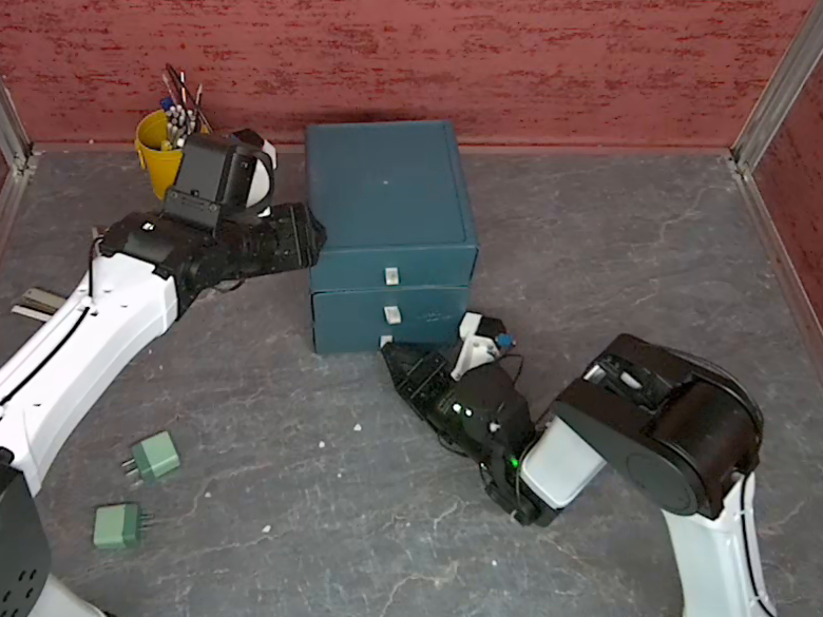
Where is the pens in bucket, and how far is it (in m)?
(186, 116), 1.030 m
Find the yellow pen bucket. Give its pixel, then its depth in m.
(150, 131), 1.130 m
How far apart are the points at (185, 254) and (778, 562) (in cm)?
74.0
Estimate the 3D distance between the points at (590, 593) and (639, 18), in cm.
75.0
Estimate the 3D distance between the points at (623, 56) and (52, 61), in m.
0.849
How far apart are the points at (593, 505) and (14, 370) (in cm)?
67.5
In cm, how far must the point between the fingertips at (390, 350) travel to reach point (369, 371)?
4.4
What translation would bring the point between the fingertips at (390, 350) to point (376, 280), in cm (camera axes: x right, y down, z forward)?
-2.3, -9.8, -11.1
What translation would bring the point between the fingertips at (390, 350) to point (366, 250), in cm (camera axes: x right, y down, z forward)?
-3.4, -13.2, -13.3
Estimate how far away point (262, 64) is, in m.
1.139
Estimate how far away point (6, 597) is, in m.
0.451
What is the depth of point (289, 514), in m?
0.869
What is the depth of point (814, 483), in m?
0.903
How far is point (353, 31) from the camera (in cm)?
109.5
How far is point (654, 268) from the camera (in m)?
1.095
